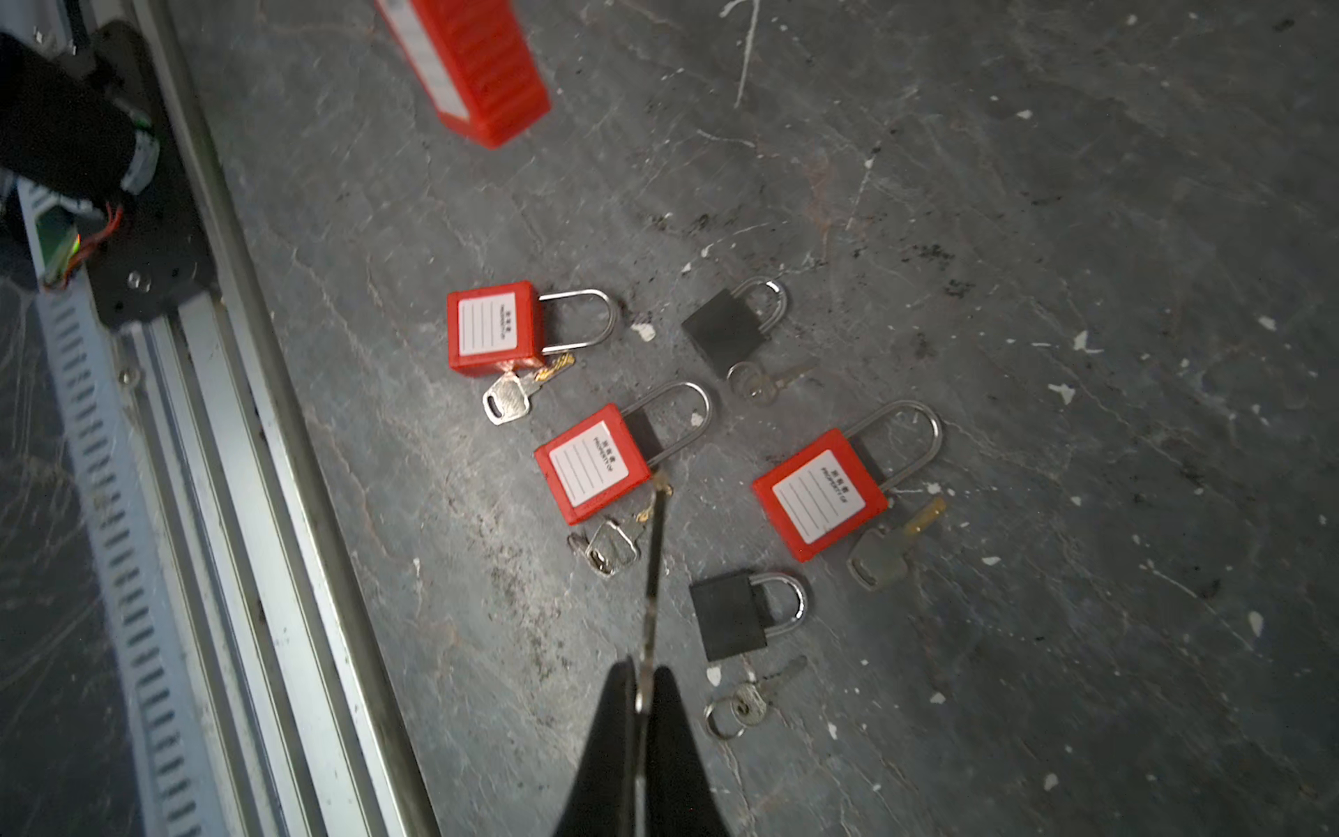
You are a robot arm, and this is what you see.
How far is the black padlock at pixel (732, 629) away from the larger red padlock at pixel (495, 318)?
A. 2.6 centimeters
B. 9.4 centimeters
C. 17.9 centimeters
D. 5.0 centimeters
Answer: C
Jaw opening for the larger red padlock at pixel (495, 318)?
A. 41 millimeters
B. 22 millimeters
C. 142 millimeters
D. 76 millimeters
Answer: A
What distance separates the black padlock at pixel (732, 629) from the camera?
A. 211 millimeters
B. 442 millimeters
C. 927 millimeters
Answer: A
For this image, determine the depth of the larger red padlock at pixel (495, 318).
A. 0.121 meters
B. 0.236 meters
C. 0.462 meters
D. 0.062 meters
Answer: B
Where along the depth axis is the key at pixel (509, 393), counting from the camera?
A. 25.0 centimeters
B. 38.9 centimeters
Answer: A
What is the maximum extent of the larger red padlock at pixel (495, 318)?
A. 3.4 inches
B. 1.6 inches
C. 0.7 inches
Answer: A
